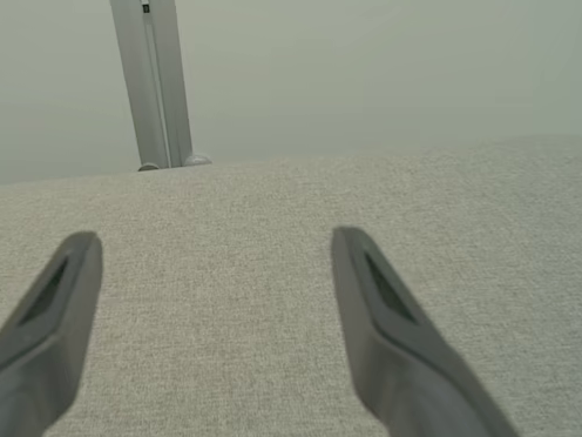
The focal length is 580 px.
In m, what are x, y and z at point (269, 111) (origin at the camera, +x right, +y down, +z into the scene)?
(-0.029, -0.139, 0.756)

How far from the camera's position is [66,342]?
0.265 feet

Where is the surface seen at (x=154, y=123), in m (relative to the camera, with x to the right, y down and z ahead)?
(-0.179, -0.124, 0.744)

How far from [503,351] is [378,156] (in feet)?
0.722

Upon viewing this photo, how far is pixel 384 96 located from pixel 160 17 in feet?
0.977

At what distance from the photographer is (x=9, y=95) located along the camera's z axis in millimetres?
695

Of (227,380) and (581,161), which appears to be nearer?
(227,380)

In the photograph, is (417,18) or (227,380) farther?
(417,18)

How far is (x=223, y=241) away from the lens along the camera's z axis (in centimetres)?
36.1

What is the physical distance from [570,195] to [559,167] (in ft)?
0.151

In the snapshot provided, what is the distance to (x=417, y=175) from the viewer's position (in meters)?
0.445

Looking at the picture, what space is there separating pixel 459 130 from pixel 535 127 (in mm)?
95

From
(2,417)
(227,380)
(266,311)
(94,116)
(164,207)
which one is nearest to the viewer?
(2,417)

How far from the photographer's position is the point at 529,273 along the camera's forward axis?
33.9 centimetres

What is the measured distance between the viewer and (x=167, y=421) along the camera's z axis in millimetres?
245

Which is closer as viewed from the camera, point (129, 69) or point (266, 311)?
point (266, 311)

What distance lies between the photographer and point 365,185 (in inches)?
16.98

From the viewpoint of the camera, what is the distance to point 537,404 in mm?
262

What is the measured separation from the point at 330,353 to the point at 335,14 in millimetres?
519

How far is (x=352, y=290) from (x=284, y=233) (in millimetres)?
273

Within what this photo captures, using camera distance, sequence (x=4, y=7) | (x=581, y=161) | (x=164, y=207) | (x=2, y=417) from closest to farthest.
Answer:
(x=2, y=417) < (x=164, y=207) < (x=581, y=161) < (x=4, y=7)

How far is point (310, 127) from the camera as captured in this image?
2.536 ft

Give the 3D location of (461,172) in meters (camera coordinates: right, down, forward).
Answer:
(0.123, -0.034, 0.448)
